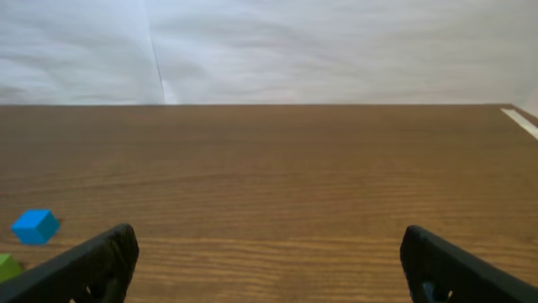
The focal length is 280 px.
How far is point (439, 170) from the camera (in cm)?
42.0
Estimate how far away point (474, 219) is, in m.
0.33
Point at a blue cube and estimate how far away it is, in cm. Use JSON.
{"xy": [36, 226], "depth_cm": 29.6}
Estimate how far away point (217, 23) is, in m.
0.54
